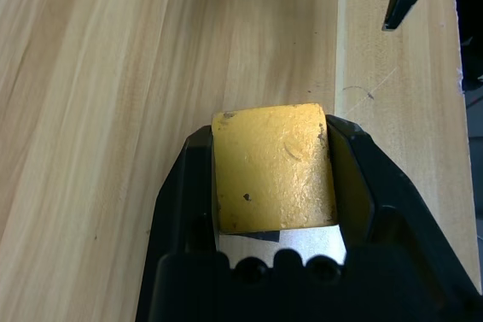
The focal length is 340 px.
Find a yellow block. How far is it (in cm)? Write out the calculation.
Pixel: (272, 164)
Edges: (267, 108), (278, 228)
Apparent size = √((278 - 267)² + (228 - 108)²) = 121 px
Physical size ≈ 4.2 cm
Depth = focal length · physical size / apparent size = 340 · 4.2 / 121 = 11.8 cm
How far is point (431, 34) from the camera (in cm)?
25.6
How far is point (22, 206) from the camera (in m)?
0.234
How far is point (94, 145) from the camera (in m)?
0.245
